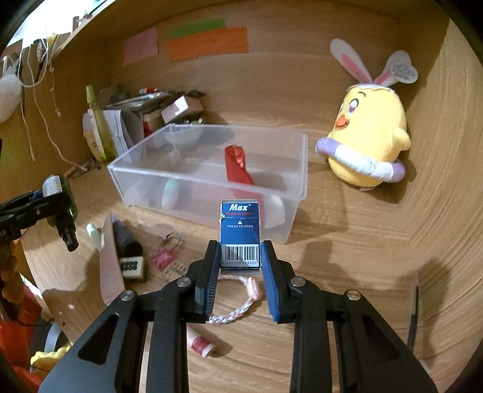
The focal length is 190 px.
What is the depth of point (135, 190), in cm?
23.5
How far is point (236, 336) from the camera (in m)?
0.13
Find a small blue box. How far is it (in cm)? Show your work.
Position in the image: (240, 214)
Opposite edges: (220, 236), (259, 236)
Apparent size = 259 - 220 = 39 px
Physical size ~ 2.6 cm
Distance = focal length * physical size / apparent size = 190 * 2.6 / 39 = 12.7 cm
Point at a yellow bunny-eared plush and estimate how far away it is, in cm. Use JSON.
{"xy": [369, 125], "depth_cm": 19.5}
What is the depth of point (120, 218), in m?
0.25
